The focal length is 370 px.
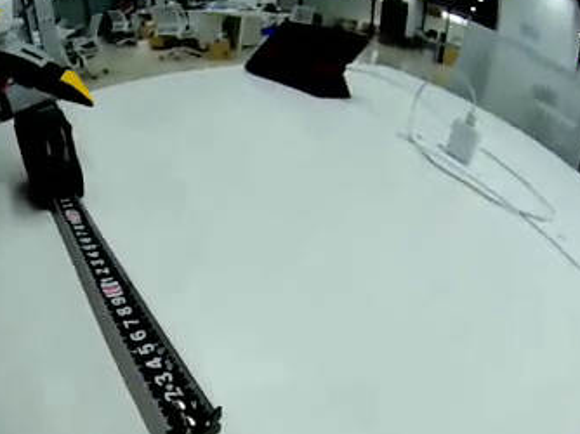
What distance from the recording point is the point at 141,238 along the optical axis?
231 millimetres

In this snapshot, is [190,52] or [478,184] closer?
[478,184]

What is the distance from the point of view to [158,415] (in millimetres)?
133

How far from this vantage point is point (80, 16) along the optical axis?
4.044 meters

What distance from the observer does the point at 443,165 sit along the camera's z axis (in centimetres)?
39.8

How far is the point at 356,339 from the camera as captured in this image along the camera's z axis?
189 mm

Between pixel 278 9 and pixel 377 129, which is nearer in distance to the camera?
pixel 377 129

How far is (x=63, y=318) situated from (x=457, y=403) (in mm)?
224

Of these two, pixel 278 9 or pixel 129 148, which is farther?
pixel 278 9

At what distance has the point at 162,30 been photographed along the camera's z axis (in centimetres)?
422.2

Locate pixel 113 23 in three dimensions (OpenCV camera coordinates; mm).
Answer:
(-2107, -2856, 4210)

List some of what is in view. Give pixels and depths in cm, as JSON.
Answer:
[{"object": "case", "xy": [51, 155], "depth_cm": 26.2}]

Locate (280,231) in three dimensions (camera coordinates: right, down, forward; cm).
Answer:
(-0.7, 1.0, 25.3)

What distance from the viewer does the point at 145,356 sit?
155mm

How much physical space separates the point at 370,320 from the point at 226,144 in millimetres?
227

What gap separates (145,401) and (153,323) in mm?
44

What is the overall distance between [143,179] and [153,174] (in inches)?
0.46

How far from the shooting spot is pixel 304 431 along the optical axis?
14.3cm
